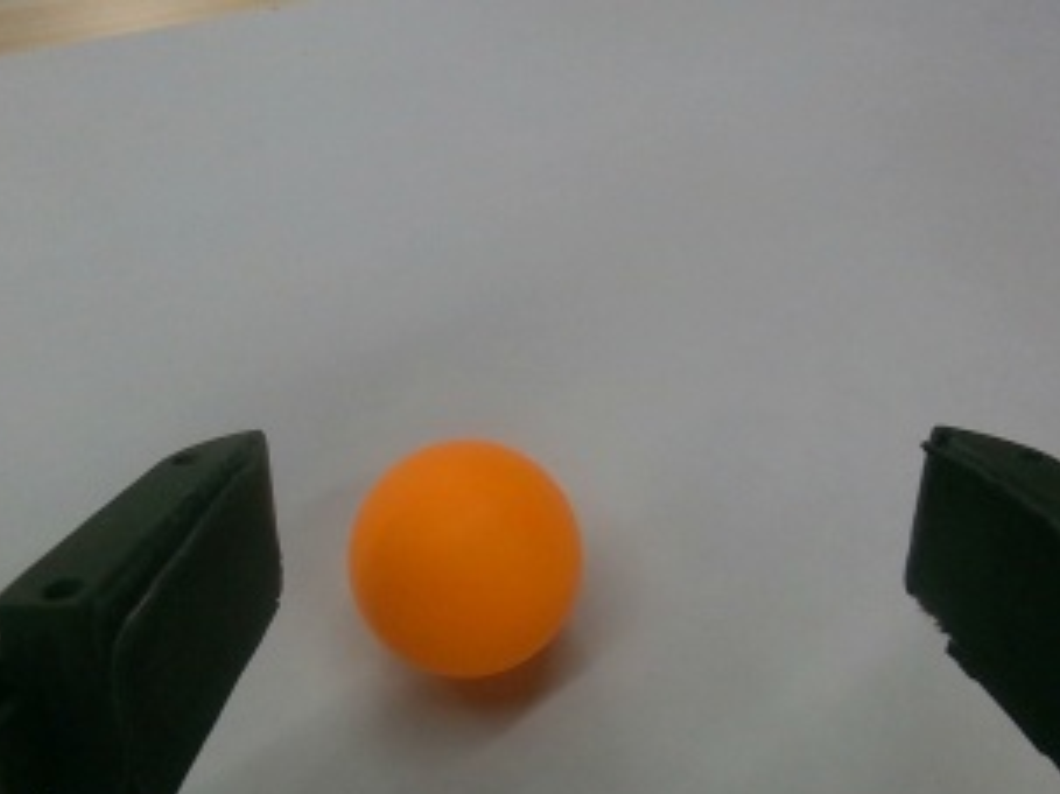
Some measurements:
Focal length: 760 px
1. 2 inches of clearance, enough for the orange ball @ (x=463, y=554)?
Yes.
